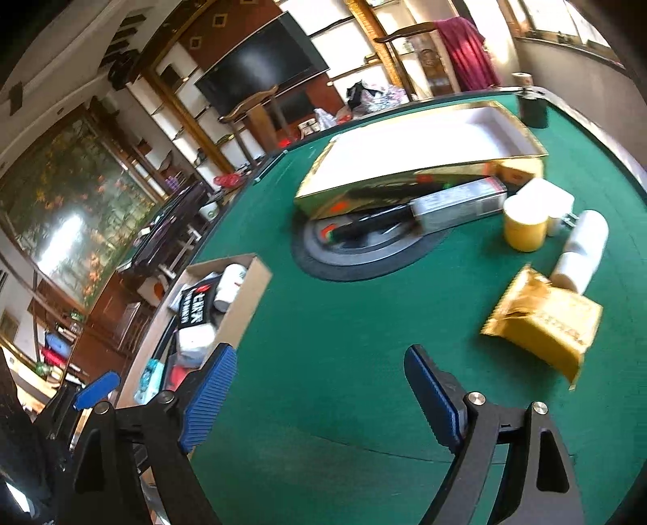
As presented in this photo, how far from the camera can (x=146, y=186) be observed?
259.8 cm

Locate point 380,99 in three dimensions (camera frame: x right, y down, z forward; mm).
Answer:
(436, -1274, 1378)

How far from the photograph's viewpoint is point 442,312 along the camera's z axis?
0.171 metres

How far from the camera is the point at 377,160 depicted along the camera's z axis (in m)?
0.363

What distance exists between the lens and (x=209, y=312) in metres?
0.267

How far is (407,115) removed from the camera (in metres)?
0.362

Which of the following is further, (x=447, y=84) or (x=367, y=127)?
(x=447, y=84)

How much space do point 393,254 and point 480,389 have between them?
0.148m

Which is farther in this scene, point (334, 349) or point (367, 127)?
point (367, 127)

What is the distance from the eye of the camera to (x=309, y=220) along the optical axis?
13.71 inches

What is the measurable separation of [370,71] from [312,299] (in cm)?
220.5

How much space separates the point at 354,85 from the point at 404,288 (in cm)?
189.0

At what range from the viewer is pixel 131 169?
2.376 m

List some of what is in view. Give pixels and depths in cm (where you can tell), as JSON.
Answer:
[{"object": "green desk", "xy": [344, 323], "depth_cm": 21.2}, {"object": "gold snack packet", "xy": [542, 323]}]

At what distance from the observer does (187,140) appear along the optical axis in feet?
7.852

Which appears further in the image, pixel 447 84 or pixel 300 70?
pixel 300 70

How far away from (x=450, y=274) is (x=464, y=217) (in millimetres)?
65

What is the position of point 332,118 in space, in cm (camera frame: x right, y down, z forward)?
(10.6, -126.0, 165.2)
